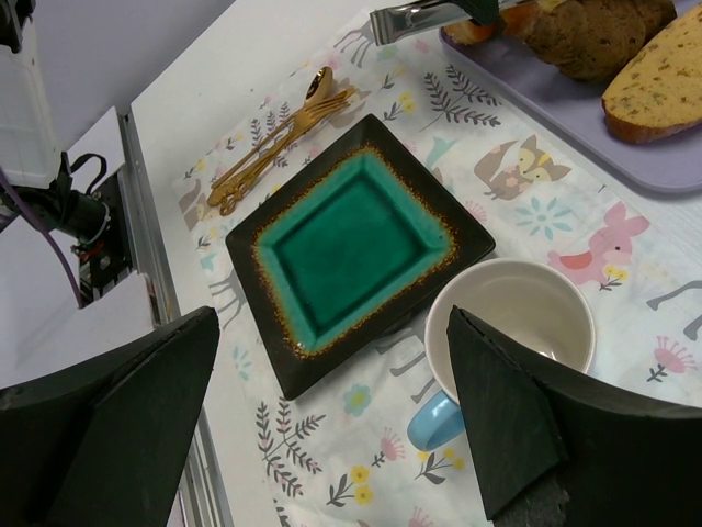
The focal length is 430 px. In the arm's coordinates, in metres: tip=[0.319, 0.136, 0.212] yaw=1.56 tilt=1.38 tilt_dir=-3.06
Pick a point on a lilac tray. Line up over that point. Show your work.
Lilac tray: at (666, 165)
Where the gripper would land: (466, 405)
Error right in the image ≈ 0.161 m
Error up in the image ≈ 0.150 m
Image right, in the arm's axes = (cos(yaw), sin(yaw)) = (cos(1.56), sin(1.56)) = (0.011, 1.000)
Image up, in the arm's axes = (-sin(yaw), cos(yaw)) = (-1.000, 0.011)
Move = error right × image right + error up × image up = 0.161 × (0.011, 1.000) + 0.150 × (-1.000, 0.011) = (-0.148, 0.163) m
Target = tip + move = (0.319, 0.136) + (-0.148, 0.163) = (0.171, 0.299) m
Distance to move = √((-0.148)² + 0.163²) = 0.220 m
Lined up already (within 0.02 m)? 0.220 ≥ 0.02, so no
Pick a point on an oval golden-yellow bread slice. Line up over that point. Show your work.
Oval golden-yellow bread slice: at (652, 101)
Where the gripper would land: (466, 405)
Error right in the image ≈ 0.161 m
Error up in the image ≈ 0.189 m
Image right, in the arm's axes = (cos(yaw), sin(yaw)) = (cos(1.56), sin(1.56)) = (0.011, 1.000)
Image up, in the arm's axes = (-sin(yaw), cos(yaw)) = (-1.000, 0.011)
Move = error right × image right + error up × image up = 0.161 × (0.011, 1.000) + 0.189 × (-1.000, 0.011) = (-0.187, 0.163) m
Target = tip + move = (0.319, 0.136) + (-0.187, 0.163) = (0.132, 0.299) m
Distance to move = √((-0.187)² + 0.163²) = 0.248 m
Lined up already (within 0.02 m)? 0.248 ≥ 0.02, so no
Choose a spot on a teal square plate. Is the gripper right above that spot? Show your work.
Teal square plate: at (349, 247)
Where the gripper would land: (466, 405)
Error right in the image ≈ -0.090 m
Error up in the image ≈ 0.147 m
Image right, in the arm's axes = (cos(yaw), sin(yaw)) = (cos(1.56), sin(1.56)) = (0.011, 1.000)
Image up, in the arm's axes = (-sin(yaw), cos(yaw)) = (-1.000, 0.011)
Move = error right × image right + error up × image up = -0.090 × (0.011, 1.000) + 0.147 × (-1.000, 0.011) = (-0.148, -0.088) m
Target = tip + move = (0.319, 0.136) + (-0.148, -0.088) = (0.171, 0.048) m
Distance to move = √((-0.148)² + (-0.088)²) = 0.172 m
Lined up (within 0.02 m)? 0.172 ≥ 0.02, so no
